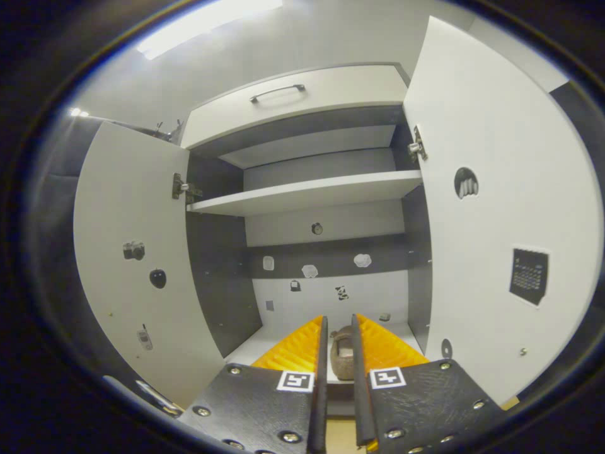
The estimated depth of the spot at (405, 255) from the camera is 53.4 centimeters.
The range from the camera to the spot at (278, 138) is 43.5 centimeters.
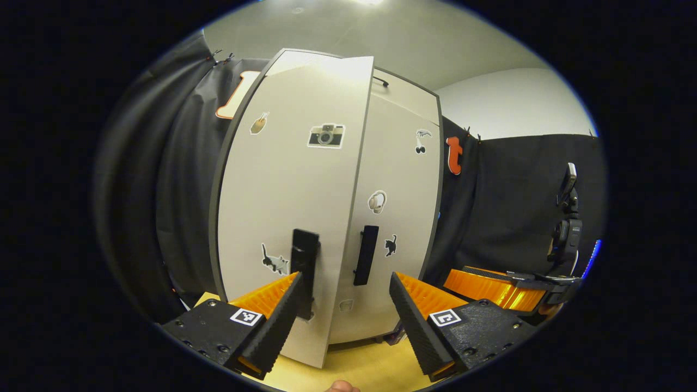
The estimated depth of the spot at (413, 84) from the camera is 38.6 centimeters.
The range from the camera to the spot at (223, 165) is 23.4 centimeters.
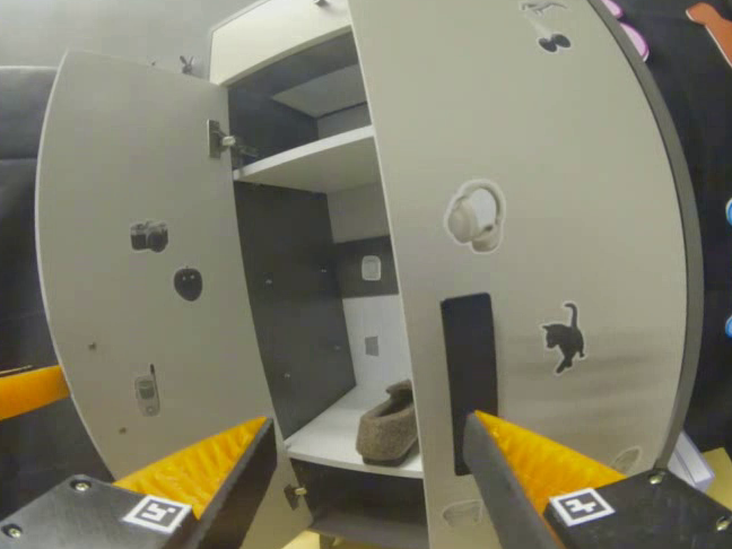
The estimated depth of the spot at (473, 299) from the camera is 25.1 centimeters.
The range from the camera to the spot at (218, 407) is 38.7 centimeters.
